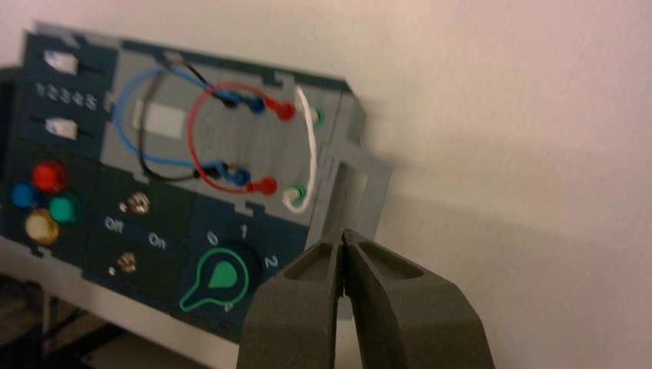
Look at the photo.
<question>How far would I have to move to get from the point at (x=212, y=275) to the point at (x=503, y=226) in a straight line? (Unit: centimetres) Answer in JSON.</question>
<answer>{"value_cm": 23.3}</answer>
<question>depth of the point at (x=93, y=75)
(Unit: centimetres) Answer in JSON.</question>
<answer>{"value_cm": 28.8}</answer>
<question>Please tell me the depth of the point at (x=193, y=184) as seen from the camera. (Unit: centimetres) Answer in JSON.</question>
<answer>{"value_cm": 26.7}</answer>
